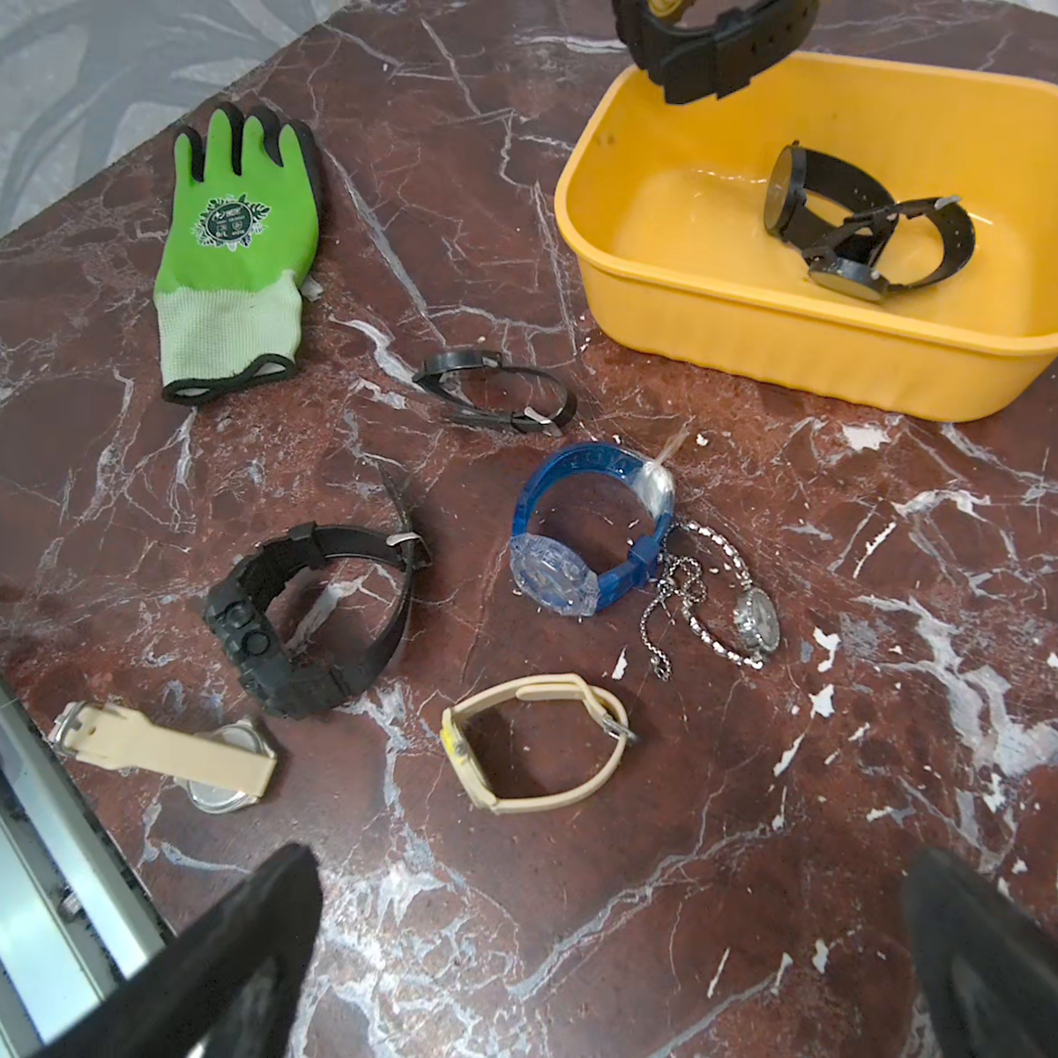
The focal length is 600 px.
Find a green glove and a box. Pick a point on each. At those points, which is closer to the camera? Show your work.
Green glove: pixel (240, 246), depth ≈ 37.2 cm
Box: pixel (835, 348), depth ≈ 26.0 cm
Comparison: 26.0 < 37.2
Answer: box
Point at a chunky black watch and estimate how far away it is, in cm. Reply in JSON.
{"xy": [706, 50], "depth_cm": 21.0}
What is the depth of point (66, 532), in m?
0.31
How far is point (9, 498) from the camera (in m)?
0.32
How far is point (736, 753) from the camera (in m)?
0.24
